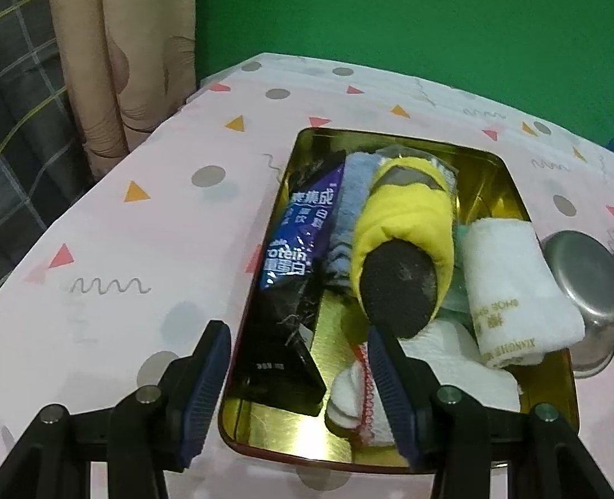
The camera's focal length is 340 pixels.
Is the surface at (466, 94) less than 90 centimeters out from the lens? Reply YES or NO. YES.
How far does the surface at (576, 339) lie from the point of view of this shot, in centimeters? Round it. Roughly 13 centimeters from the viewpoint.
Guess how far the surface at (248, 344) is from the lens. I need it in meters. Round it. I'd say 0.16 meters.
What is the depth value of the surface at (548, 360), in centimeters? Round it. Its depth is about 15 centimeters.
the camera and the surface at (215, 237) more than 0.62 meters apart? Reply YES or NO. NO.
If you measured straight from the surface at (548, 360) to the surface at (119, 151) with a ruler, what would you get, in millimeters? They're about 542 millimeters apart.
